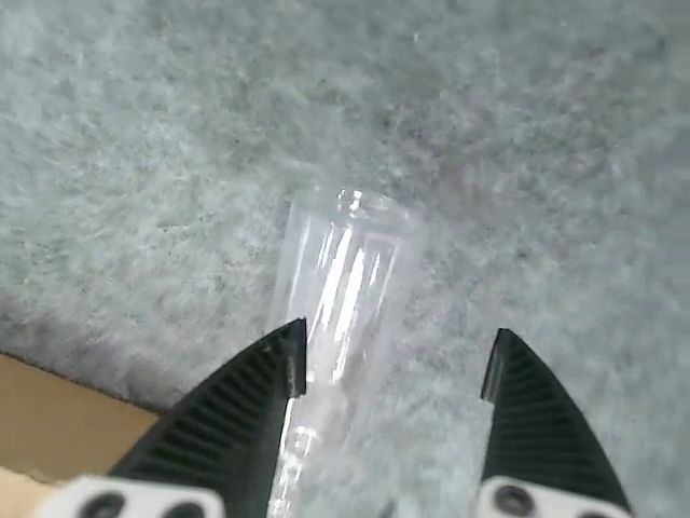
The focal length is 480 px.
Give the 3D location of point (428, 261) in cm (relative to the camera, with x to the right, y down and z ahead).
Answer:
(2.6, 0.1, 16.9)

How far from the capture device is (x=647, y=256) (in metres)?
0.156

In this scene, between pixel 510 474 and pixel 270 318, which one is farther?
pixel 270 318

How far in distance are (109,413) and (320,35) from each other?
170 mm

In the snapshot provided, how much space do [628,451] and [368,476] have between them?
0.103 meters

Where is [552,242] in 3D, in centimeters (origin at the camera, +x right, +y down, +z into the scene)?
(6.5, -0.6, 15.9)

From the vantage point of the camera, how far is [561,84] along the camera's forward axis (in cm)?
14.2

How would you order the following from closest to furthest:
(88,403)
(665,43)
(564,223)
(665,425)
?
(665,43) → (564,223) → (665,425) → (88,403)

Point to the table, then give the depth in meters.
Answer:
[539,130], 0.148 meters

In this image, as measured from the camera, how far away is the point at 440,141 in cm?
15.4

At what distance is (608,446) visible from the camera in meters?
0.184

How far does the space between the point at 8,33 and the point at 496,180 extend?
0.172 meters

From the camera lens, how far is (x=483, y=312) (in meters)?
0.173

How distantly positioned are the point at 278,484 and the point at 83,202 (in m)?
0.145

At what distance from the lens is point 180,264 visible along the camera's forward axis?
0.186 m

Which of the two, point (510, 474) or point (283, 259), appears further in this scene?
point (283, 259)

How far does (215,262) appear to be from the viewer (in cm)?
18.4

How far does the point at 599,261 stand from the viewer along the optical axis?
159 mm
